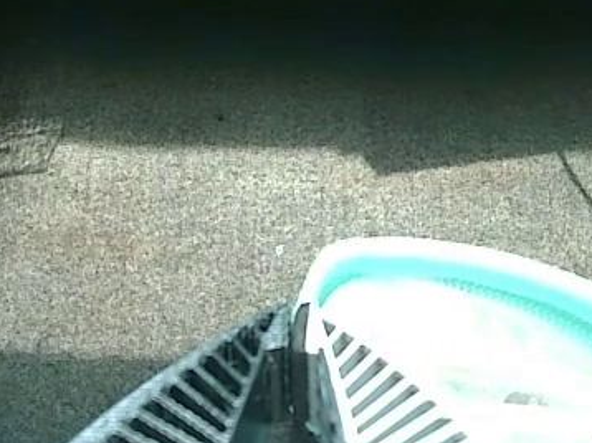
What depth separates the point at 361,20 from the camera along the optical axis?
256 mm

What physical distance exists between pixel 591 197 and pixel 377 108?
0.079 metres

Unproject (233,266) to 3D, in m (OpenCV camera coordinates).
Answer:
(-0.021, 0.015, 0.256)

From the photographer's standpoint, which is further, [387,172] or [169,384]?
[387,172]

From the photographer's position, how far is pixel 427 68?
0.255 m

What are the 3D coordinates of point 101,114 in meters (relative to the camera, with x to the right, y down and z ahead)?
(-0.065, -0.036, 0.257)

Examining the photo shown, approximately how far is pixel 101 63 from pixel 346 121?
0.084 m

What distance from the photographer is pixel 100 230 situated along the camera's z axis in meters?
0.257

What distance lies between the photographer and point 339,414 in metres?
0.110

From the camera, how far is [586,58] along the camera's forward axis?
9.91 inches

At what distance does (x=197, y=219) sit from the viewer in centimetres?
25.8

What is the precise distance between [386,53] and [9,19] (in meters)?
0.126

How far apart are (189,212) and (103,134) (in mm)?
39

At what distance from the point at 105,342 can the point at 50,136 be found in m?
0.071

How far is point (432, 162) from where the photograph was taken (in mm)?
253

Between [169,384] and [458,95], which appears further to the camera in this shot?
[458,95]

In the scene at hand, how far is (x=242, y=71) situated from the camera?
10.11 inches

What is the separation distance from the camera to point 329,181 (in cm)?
25.6

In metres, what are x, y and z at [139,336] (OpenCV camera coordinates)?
(-0.051, 0.038, 0.252)

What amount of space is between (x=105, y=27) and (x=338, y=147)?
0.088 metres
